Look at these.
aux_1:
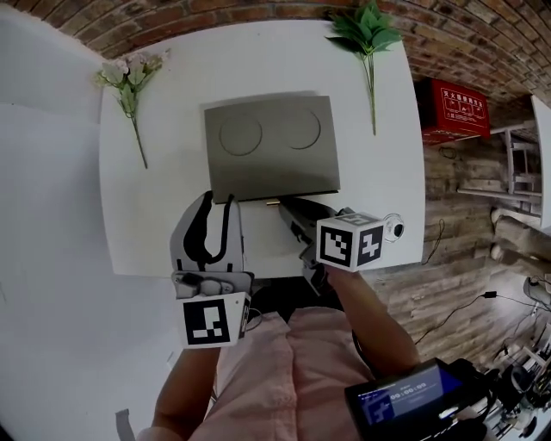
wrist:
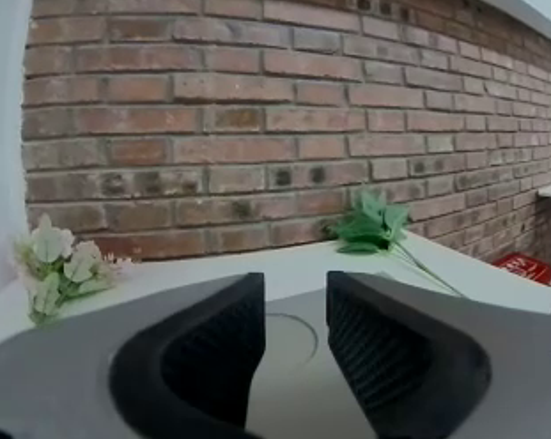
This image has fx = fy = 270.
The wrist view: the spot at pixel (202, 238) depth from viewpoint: 52.0 centimeters
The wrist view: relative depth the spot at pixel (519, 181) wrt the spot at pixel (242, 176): 28.3 centimeters
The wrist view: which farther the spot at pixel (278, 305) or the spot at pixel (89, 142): the spot at pixel (89, 142)
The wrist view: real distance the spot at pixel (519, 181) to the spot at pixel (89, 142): 132.4 centimeters
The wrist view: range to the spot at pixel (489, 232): 78.6 centimeters
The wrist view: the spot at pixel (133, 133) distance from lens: 43.5 centimeters
